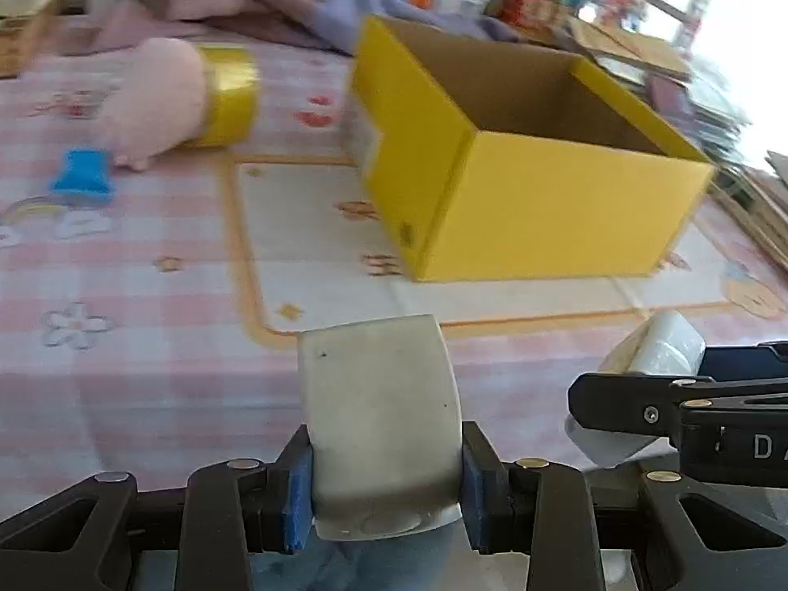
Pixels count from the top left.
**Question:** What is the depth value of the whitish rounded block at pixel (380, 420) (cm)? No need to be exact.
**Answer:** around 14 cm

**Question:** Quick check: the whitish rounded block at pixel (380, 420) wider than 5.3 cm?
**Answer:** no

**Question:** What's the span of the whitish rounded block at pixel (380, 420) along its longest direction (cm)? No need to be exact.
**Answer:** around 5 cm

